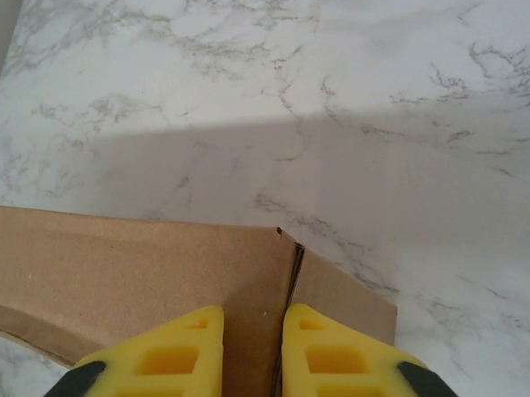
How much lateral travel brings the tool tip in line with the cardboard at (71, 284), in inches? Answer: It comes to 2.6 inches to the left.
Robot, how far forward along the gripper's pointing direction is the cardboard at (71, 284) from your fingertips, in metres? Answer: Roughly 0.031 metres.
